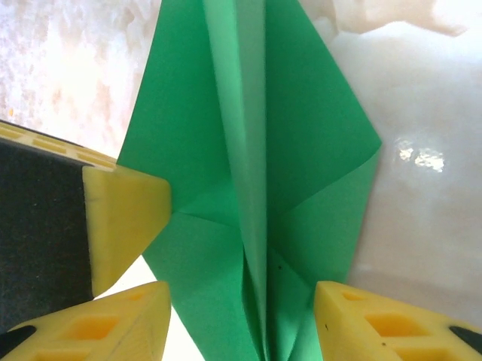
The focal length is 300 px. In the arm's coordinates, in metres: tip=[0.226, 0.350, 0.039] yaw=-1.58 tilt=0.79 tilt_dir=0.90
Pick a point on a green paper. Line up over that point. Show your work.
Green paper: at (272, 82)
Going straight down, the gripper lands at: (278, 278)
Gap right in the image ≈ 0.002 m
Gap up in the image ≈ 0.071 m
Image right, in the arm's axes = (cos(yaw), sin(yaw)) = (cos(-1.58), sin(-1.58)) = (-0.009, -1.000)
Image up, in the arm's axes = (-sin(yaw), cos(yaw)) = (1.000, -0.009)
Move = gap right · image right + gap up · image up = 0.002 · (-0.009, -1.000) + 0.071 · (1.000, -0.009) = (0.071, -0.003) m
Goal = tip + move = (0.226, 0.350) + (0.071, -0.003) = (0.297, 0.347) m
Length of the move = √(0.071² + (-0.003)²) = 0.071 m
Lined up already (within 0.02 m)? 0.071 ≥ 0.02, so no
